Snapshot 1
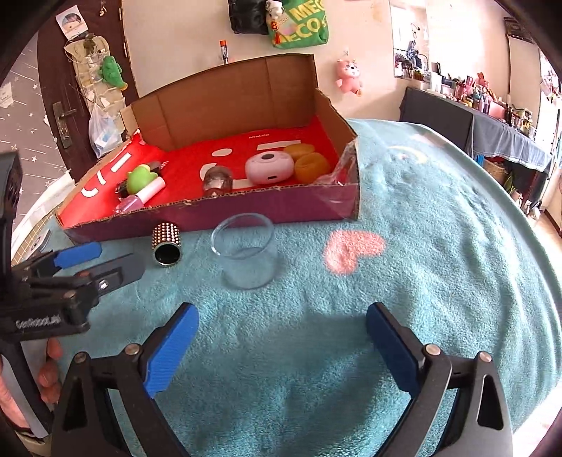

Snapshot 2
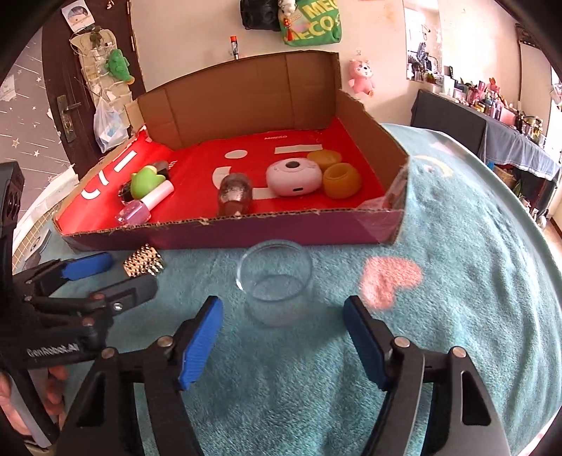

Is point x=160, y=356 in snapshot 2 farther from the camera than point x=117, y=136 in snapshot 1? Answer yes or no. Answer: no
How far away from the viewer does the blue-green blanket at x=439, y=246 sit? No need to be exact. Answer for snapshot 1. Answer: 14 cm
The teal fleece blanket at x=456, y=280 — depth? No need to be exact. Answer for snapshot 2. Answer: 12 cm
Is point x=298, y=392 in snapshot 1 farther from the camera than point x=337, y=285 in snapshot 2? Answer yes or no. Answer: no
